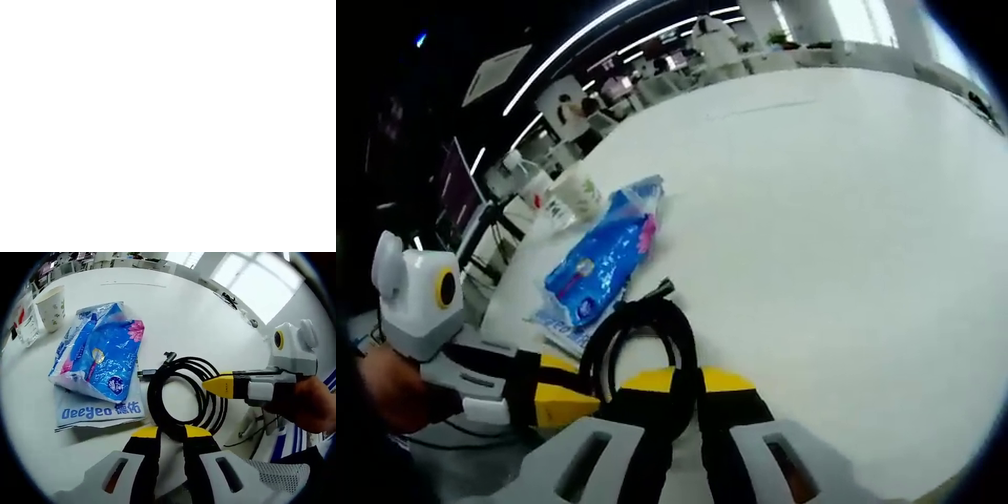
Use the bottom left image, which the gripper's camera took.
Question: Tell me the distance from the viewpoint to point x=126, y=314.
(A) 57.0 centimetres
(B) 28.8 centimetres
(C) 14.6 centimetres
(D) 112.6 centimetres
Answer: C

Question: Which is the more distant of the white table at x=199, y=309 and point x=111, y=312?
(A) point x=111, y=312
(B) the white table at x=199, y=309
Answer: B

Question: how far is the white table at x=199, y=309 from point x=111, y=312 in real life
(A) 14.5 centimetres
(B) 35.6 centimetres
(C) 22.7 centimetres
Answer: B

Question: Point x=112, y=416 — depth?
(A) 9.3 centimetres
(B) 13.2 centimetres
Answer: A

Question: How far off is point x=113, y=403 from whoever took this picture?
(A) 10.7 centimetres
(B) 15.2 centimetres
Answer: A

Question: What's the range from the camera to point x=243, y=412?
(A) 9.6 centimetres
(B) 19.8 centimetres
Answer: B

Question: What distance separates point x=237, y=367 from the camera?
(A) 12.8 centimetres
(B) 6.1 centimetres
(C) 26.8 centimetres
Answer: C

